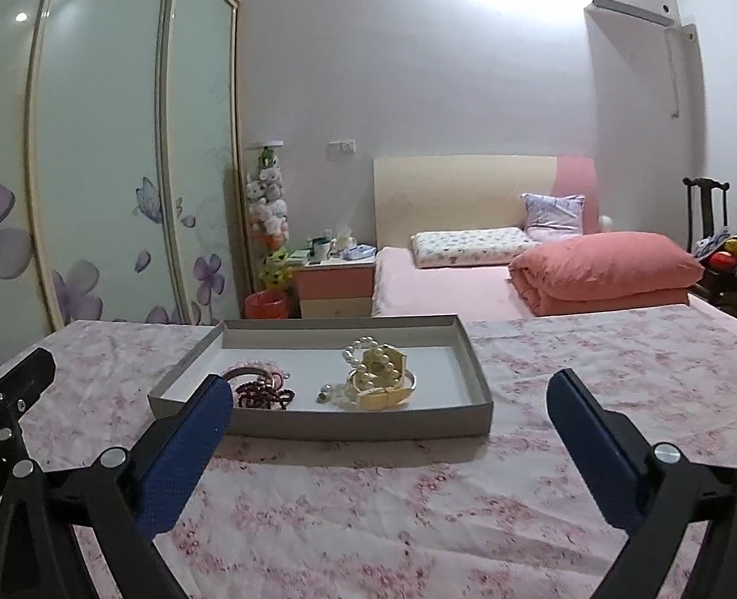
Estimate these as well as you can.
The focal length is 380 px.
### What distance is the spot at (241,485) from the camera at in centimetres?
Roughly 26.3 cm

### What distance is the spot at (453,36) from the camera at in centimetres?
Roughly 193.4 cm

### What distance is the spot at (90,352) from the camera at in centimetres?
Roughly 47.9 cm

### What distance is the spot at (268,444) from the camera at in centimetres?
Roughly 31.2 cm

### What distance is the spot at (368,107) from the camera at in centimetres?
Roughly 212.0 cm

### What distance is the spot at (484,182) from the camera at in centimetres?
Roughly 215.0 cm

### Find the distance between the spot at (642,322) and the camera. Give it in centimetres.
Roughly 46.5 cm

